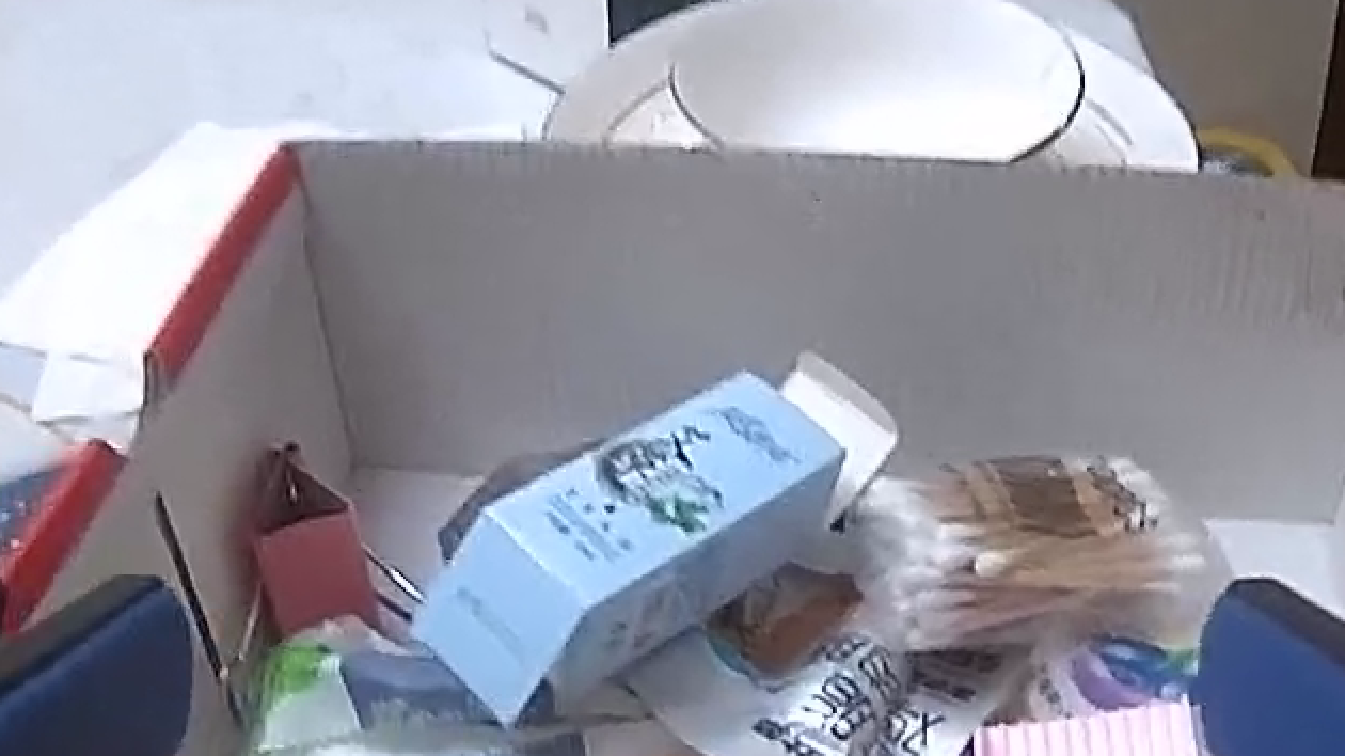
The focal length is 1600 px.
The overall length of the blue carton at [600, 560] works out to 0.087 m.
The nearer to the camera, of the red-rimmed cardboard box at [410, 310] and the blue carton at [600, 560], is the blue carton.
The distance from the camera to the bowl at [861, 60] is 0.473 m.
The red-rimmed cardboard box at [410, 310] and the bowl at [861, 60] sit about 0.157 m from each other.
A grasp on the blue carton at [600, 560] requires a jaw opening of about 0.038 m.
